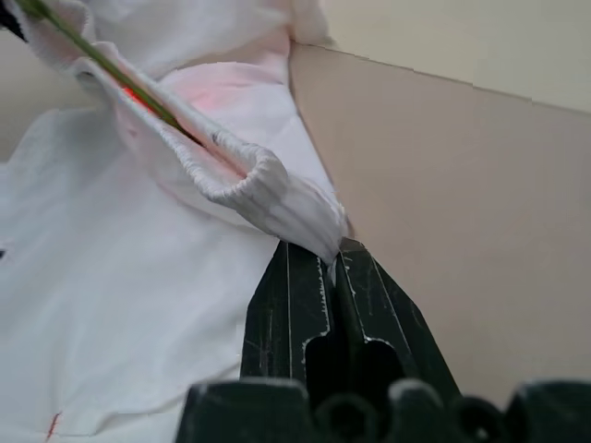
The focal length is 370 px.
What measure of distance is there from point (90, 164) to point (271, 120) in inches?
4.69

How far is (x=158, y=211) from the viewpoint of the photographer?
0.192 m

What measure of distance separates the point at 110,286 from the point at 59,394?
0.160ft

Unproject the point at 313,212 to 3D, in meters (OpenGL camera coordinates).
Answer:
(0.004, 0.002, -0.074)

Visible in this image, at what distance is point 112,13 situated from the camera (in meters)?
0.230

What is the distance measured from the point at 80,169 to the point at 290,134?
0.443ft

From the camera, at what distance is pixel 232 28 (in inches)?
9.82

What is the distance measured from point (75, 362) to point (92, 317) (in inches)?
0.78

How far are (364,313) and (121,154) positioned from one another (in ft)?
0.689

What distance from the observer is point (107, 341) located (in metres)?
0.156

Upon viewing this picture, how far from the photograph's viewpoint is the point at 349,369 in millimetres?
60

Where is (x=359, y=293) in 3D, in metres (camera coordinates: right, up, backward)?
(0.012, -0.013, -0.065)

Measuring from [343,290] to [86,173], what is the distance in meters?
0.215

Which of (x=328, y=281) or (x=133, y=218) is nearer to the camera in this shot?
(x=328, y=281)

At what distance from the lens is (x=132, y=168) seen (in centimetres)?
21.5

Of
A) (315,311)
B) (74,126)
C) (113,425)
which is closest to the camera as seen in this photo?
(315,311)

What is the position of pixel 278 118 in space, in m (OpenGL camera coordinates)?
(-0.010, 0.060, -0.215)

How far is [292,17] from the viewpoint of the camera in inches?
10.50

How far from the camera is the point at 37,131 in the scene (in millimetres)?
258

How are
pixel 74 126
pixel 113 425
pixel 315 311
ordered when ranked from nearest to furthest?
pixel 315 311, pixel 113 425, pixel 74 126

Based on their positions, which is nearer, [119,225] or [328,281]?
[328,281]

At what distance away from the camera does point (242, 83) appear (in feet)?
0.775
